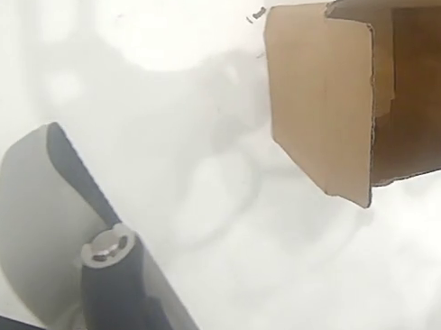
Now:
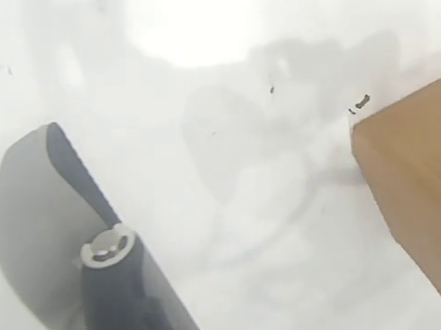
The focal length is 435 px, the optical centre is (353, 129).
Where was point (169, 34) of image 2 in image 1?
out of view
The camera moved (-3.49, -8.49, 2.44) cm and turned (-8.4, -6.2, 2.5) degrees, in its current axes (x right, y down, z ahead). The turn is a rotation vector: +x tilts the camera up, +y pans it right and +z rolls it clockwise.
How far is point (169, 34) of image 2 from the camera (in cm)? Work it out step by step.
In image 1: out of view, so can't triangulate
Estimated depth ≈ 16.9 cm
